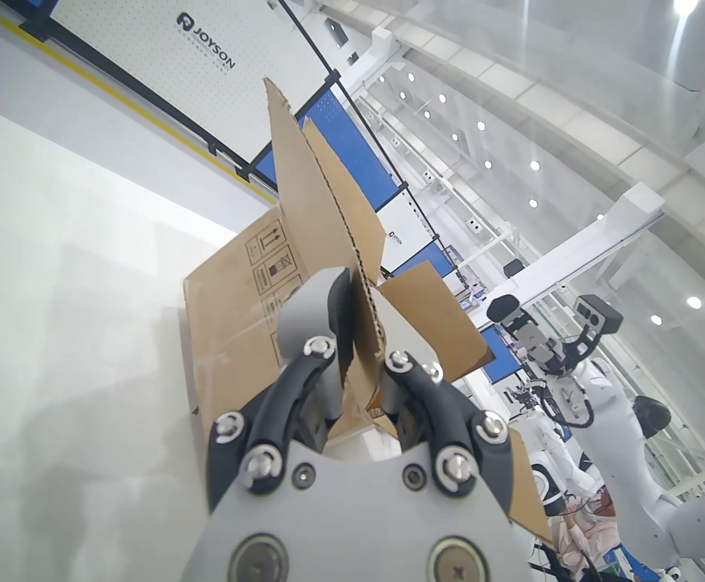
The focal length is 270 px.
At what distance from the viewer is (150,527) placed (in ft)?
0.628

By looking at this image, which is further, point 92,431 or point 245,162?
point 245,162

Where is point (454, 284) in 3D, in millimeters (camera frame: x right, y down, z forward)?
(2195, -140, 6107)

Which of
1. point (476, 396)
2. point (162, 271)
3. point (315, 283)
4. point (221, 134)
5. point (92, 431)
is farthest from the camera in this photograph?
point (221, 134)

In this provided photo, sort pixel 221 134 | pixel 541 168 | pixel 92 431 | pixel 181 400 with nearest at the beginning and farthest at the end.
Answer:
pixel 92 431 → pixel 181 400 → pixel 221 134 → pixel 541 168

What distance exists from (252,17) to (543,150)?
689.8 cm

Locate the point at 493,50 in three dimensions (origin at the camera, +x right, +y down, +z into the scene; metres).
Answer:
(3.285, -5.967, 6.099)

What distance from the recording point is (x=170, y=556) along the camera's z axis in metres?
0.190

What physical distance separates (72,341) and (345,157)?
9.118 ft

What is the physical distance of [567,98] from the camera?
17.853 ft

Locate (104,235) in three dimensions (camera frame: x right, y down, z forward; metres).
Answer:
(-0.305, -0.066, 0.298)

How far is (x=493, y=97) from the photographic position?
635.0cm

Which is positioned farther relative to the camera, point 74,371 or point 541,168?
point 541,168

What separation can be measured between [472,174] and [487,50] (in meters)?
3.006

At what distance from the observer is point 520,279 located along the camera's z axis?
6.316 metres

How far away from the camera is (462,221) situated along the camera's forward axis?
7.078 m

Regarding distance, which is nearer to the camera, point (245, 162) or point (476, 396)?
point (476, 396)

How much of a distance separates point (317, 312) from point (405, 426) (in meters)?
0.048

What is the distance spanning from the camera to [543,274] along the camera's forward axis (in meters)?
6.072

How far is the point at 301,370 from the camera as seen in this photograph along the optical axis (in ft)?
0.267

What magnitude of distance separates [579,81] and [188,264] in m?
7.999

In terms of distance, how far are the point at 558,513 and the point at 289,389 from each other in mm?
2139

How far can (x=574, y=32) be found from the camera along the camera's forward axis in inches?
176.73
